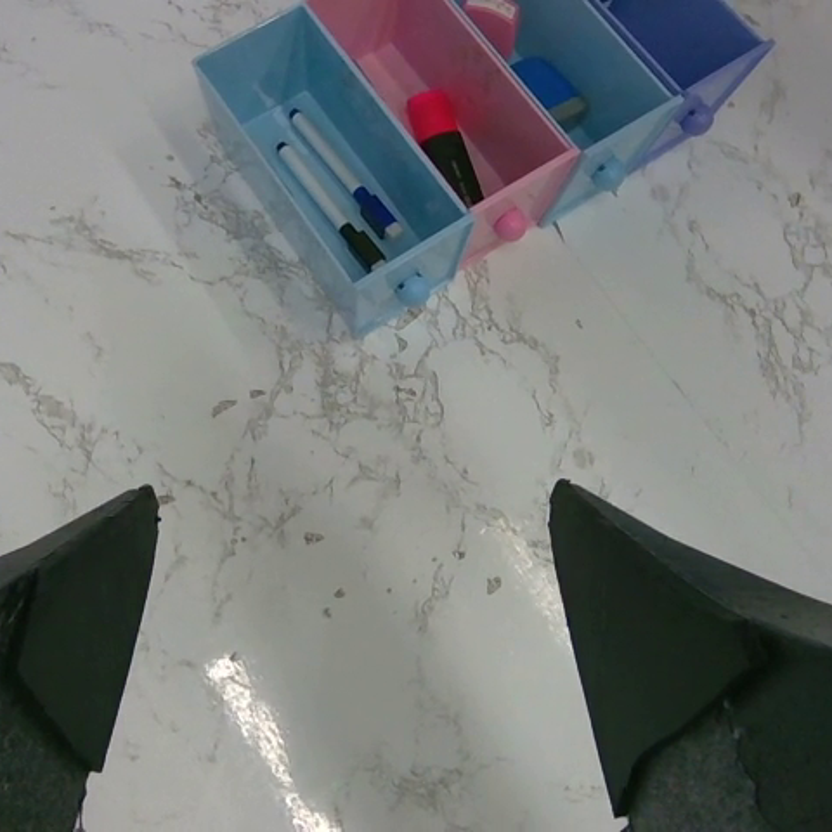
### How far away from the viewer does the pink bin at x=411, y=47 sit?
44.9 cm

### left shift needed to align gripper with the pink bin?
no

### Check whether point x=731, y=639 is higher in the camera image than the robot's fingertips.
no

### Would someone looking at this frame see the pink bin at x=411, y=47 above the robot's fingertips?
yes

